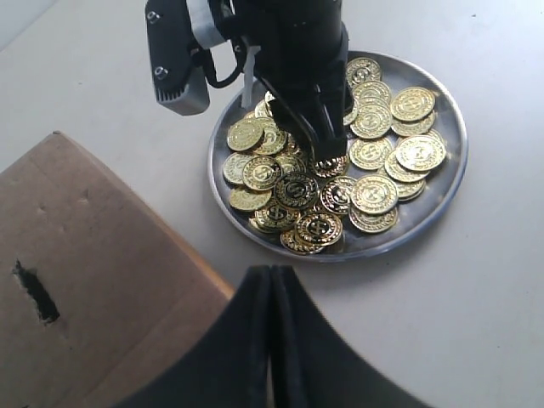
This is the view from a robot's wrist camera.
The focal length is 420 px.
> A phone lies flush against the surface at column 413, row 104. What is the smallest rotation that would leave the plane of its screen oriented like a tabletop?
Approx. 12°
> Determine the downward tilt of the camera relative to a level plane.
Approx. 59°
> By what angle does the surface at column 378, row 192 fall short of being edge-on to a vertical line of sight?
Approx. 84°
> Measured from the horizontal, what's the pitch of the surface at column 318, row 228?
Approx. 17°
